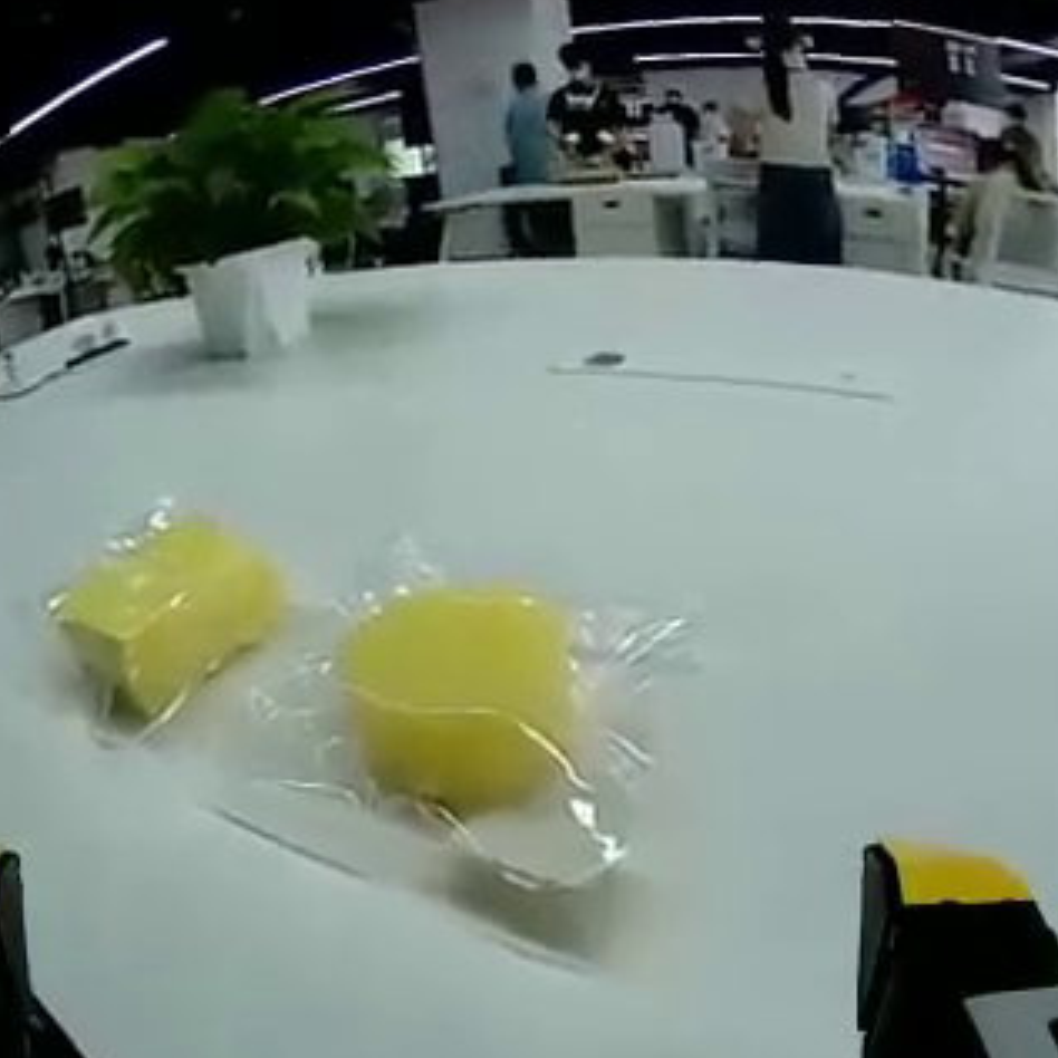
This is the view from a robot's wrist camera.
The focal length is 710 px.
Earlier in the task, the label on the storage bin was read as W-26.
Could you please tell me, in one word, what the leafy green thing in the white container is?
Plant
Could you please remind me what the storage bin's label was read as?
The storage bin's label was read as W-26.
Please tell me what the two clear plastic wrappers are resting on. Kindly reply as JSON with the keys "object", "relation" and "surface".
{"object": "two clear plastic wrappers", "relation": "on", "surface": "white table"}
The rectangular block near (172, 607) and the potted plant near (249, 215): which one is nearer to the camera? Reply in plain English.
The rectangular block sits closer.
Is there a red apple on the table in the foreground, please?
No, there isn't.
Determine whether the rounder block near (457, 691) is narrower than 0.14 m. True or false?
true
